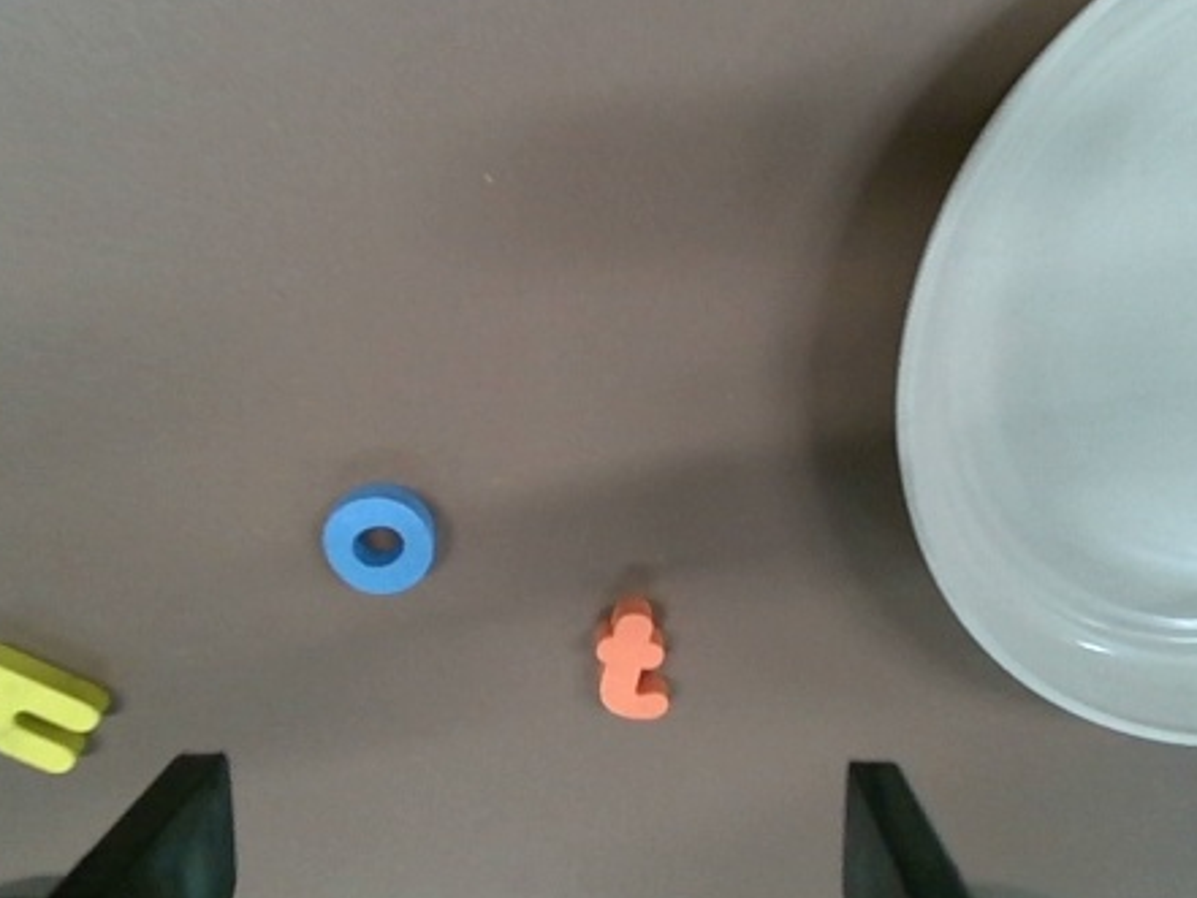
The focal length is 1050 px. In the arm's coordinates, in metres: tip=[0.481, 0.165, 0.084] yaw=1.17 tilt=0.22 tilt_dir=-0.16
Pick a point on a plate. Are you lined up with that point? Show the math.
Plate: at (1187, 411)
Going straight down, the gripper lands at: (546, 530)
Gap right in the image ≈ 0.150 m
Gap up in the image ≈ 0.027 m
Image right, in the arm's axes = (cos(yaw), sin(yaw)) = (cos(1.17), sin(1.17)) = (0.390, 0.921)
Image up, in the arm's axes = (-sin(yaw), cos(yaw)) = (-0.921, 0.390)
Move = gap right * image right + gap up * image up = 0.150 * (0.390, 0.921) + 0.027 * (-0.921, 0.390) = (0.034, 0.149) m
Target = tip + move = (0.481, 0.165) + (0.034, 0.149) = (0.515, 0.314) m
Distance to move = sqrt(0.034^2 + 0.149^2) = 0.153 m
Lined up (within 0.02 m)? 0.153 >= 0.02, so no
